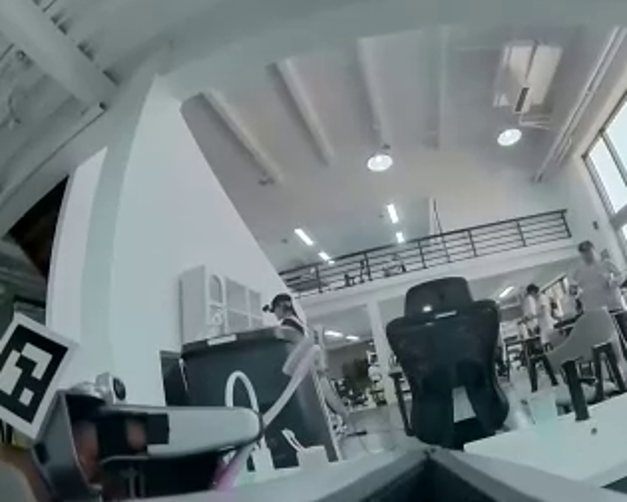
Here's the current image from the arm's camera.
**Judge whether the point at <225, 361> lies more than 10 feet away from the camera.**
No

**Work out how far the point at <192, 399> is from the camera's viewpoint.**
About 4.2 feet

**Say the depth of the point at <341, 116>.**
About 20.8 feet

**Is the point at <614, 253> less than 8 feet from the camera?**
No

